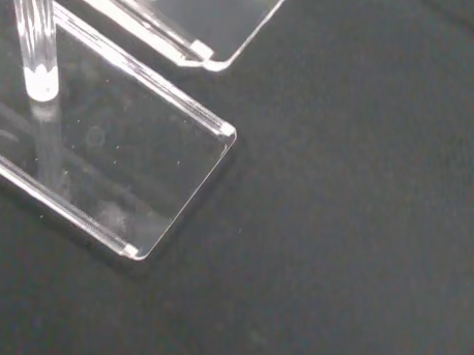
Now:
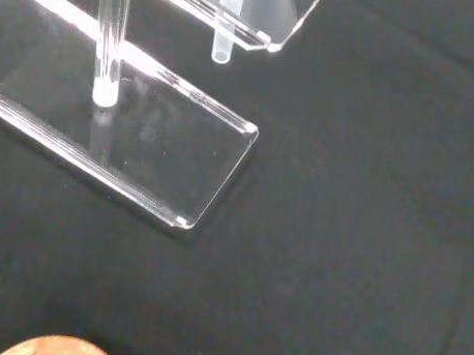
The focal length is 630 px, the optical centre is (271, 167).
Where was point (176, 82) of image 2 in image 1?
[135, 69]
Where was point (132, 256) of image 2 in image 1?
[67, 294]
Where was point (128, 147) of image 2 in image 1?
[70, 153]
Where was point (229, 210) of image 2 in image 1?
[194, 234]
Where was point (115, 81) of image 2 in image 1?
[52, 70]
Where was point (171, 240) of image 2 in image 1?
[118, 273]
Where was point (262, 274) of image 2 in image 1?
[231, 317]
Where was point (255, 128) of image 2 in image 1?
[232, 130]
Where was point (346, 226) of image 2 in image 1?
[339, 254]
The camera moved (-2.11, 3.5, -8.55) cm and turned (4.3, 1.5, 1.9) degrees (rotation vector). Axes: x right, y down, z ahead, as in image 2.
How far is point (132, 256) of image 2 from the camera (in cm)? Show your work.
Same point in image 1: (67, 294)
Lens distortion: small
With the camera's turn undone = (67, 294) rotated by (-4.3, -1.5, -1.9) degrees = (50, 353)
Shift in y = 353 - 256 = 97 px
Pixels from centre = 353 - 167 = 186 px
Depth = (focal length · move down - pixels from centre · move ahead) / shift = (630 · 3.5 - 186 · (-8.55)) / 97 = (2205 - (-1590.3)) / 97 = 3795.3 / 97 = 39.1 cm
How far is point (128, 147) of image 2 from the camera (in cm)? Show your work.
Same point in image 1: (70, 153)
Lens distortion: small
With the camera's turn undone = (70, 153) rotated by (-4.3, -1.5, -1.9) degrees = (52, 207)
Shift in x = 52 - 128 = -76 px
Pixels from centre = 52 - 271 = -219 px
Depth = (focal length · move right - pixels from centre · move ahead) / shift = (630 · (-2.11) - (-219) · (-8.55)) / (-76) = (-1329.3 - 1872.45) / (-76) = -3201.75 / (-76) = 42.1 cm
